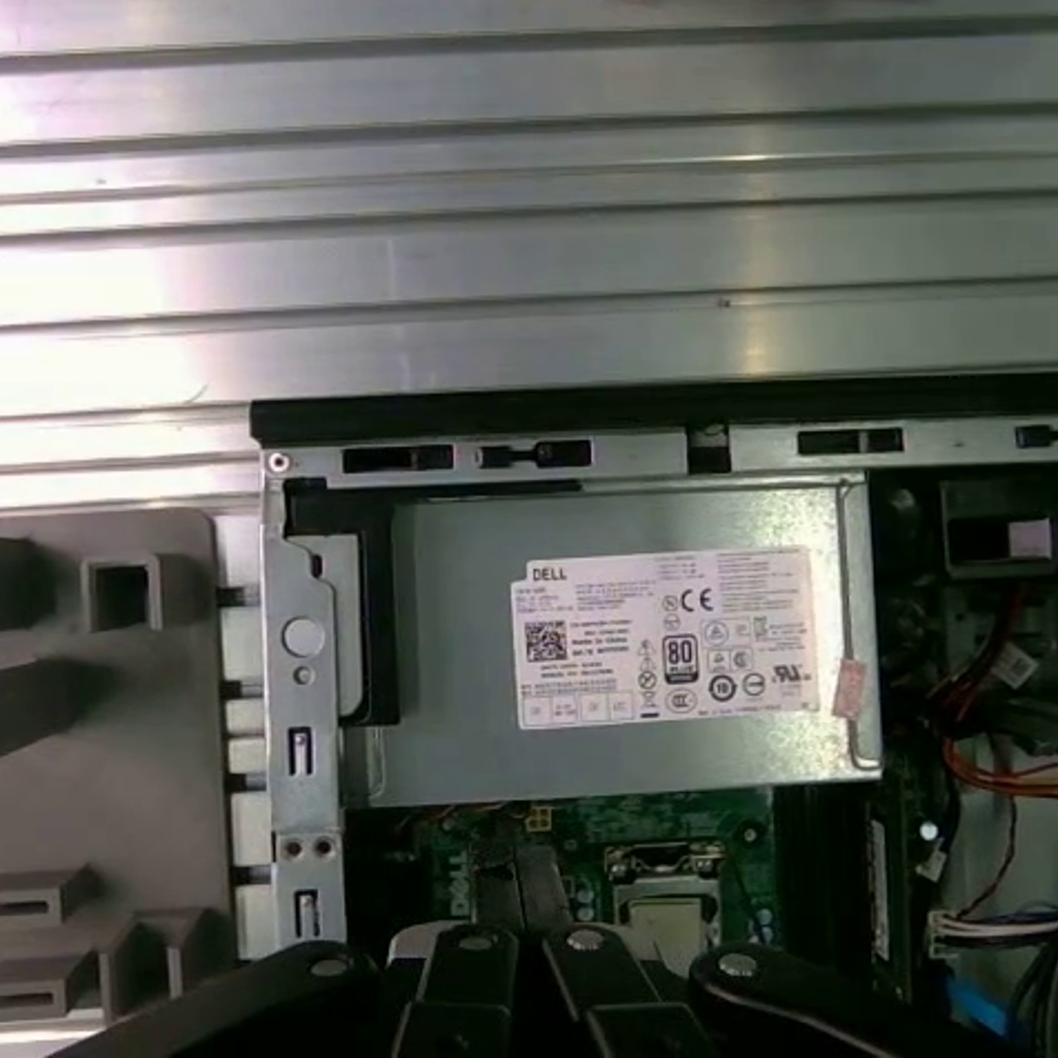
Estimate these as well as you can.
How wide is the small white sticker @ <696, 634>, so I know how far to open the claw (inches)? 1.6 in
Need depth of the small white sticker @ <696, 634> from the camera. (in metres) 0.223 m
